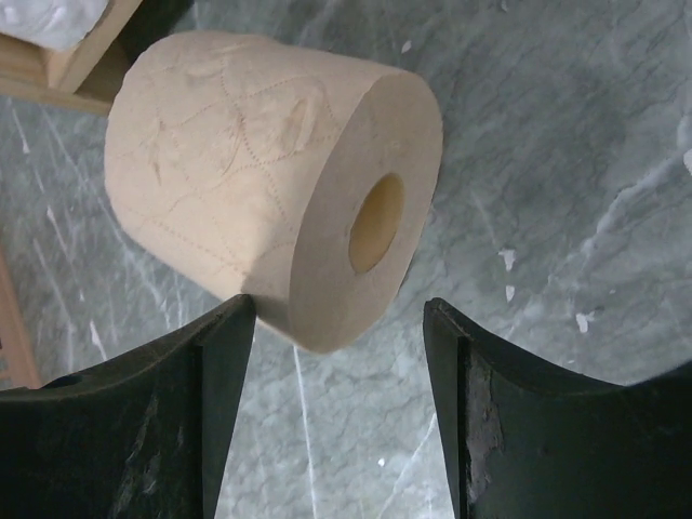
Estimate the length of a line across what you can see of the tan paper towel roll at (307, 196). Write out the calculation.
Actual size ≈ 14.0 cm
Edges: (106, 141), (421, 228)
Size in pixels = √((421 - 106)² + (228 - 141)²) = 327 px
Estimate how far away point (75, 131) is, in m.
0.354
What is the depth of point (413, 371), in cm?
22.0
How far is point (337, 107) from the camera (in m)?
0.125
